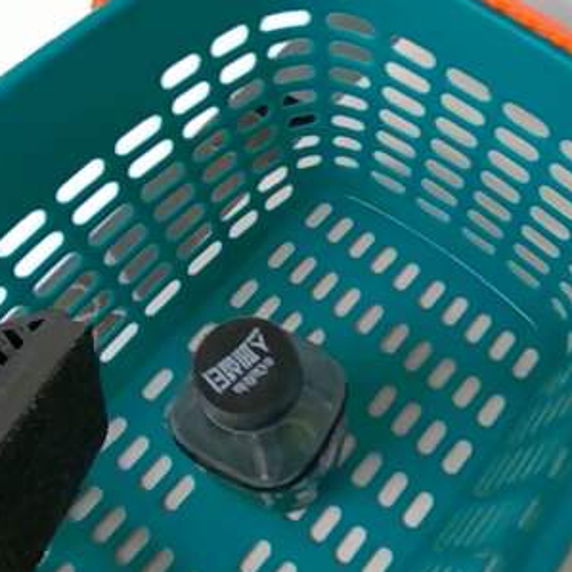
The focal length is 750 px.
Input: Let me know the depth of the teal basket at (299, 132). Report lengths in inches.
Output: Approximately 17.4 in.
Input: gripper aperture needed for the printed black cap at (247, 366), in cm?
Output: Something like 3.9 cm.
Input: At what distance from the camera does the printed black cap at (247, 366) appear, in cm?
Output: 27.2 cm.
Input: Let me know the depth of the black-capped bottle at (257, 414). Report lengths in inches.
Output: That's 10.5 in.
